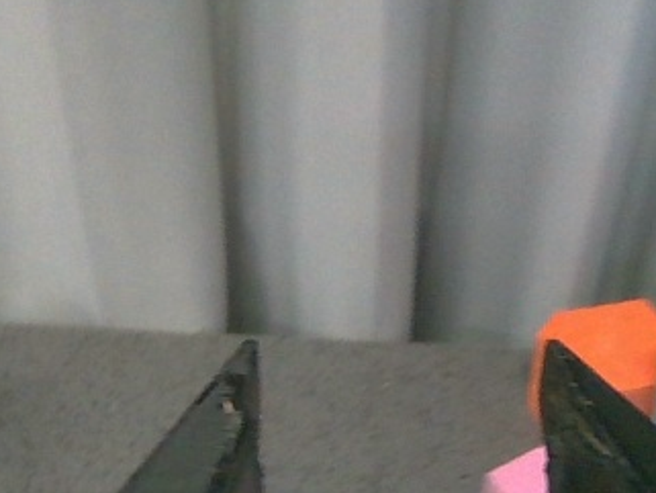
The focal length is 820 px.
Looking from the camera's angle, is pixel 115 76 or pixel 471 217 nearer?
pixel 115 76

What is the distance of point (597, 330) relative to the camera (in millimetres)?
404

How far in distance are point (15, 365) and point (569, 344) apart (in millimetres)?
311

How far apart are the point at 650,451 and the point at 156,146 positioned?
37.0cm

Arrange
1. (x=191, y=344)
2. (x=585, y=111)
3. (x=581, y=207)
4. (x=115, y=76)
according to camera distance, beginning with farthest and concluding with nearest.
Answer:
(x=191, y=344) → (x=581, y=207) → (x=585, y=111) → (x=115, y=76)

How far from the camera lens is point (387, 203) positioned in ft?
1.451

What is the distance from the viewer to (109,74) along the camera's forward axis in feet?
1.289

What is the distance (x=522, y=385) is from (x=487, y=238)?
0.300 ft

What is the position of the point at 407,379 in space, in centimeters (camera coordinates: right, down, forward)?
(4.5, 7.5, 47.1)

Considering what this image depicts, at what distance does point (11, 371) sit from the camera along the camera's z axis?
1.560 feet

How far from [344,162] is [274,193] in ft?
0.188

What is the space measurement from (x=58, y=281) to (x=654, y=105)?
0.361 meters

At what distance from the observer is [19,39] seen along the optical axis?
0.392m

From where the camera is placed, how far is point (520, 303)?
51.5 cm

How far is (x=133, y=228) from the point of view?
1.484 ft

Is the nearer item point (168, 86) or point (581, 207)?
point (168, 86)

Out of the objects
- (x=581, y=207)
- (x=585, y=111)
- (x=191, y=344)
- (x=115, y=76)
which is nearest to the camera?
(x=115, y=76)

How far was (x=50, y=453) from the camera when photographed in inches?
16.81

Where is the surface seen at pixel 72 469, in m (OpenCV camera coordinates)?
(-0.129, 0.112, 0.418)

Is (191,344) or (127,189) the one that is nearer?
(127,189)

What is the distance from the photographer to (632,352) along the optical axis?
15.22 inches

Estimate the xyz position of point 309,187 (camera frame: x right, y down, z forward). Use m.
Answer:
(-0.010, -0.033, 0.449)

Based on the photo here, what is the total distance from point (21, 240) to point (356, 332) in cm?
20.8
